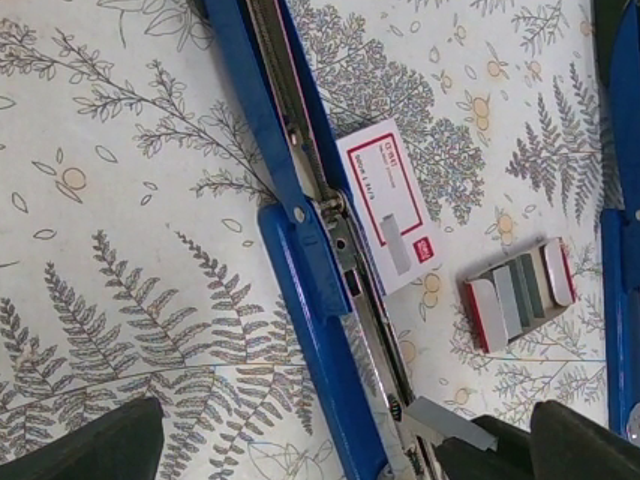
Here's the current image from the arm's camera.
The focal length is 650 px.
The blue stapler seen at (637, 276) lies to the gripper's right.
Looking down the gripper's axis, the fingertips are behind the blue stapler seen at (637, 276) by one hundred eighty-six millimetres.
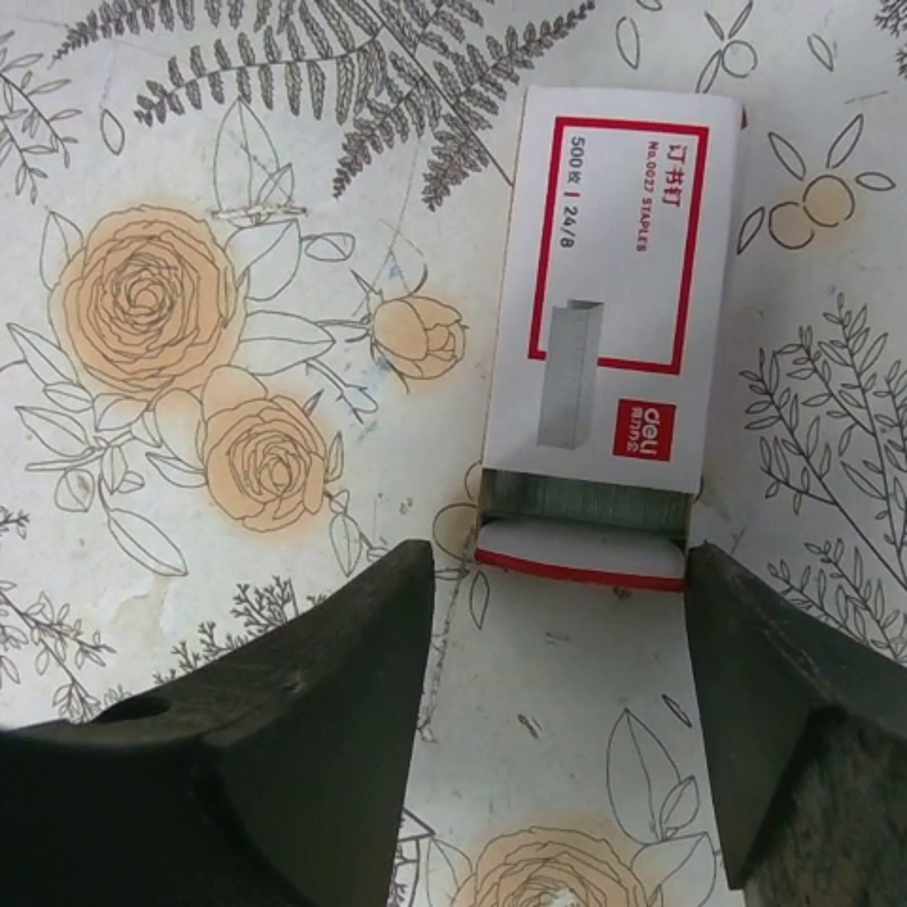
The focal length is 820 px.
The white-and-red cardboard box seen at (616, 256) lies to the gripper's right.
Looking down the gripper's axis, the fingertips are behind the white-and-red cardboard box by thirty-seven millimetres.
